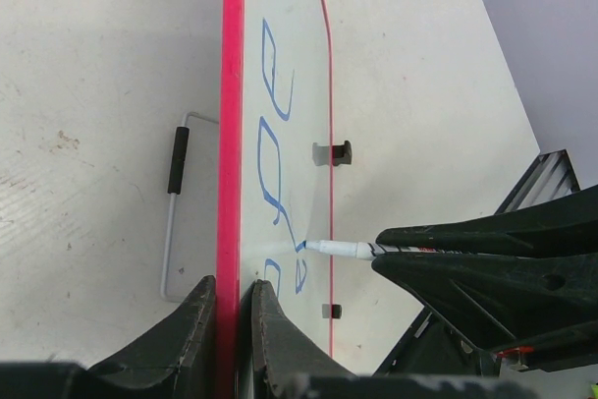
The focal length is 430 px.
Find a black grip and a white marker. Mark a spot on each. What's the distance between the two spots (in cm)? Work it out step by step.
Black grip: at (181, 135), depth ≈ 33.6 cm
White marker: at (366, 251), depth ≈ 23.5 cm
Difference across the image ≈ 14.9 cm
Depth difference = 33.6 - 23.5 = 10.1 cm
Total distance = sqrt(difference across the image^2 + depth difference^2) = sqrt(14.9^2 + 10.1^2) = 18.0 cm
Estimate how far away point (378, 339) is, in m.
0.454
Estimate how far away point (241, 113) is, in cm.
13.0
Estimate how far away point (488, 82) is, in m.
0.579
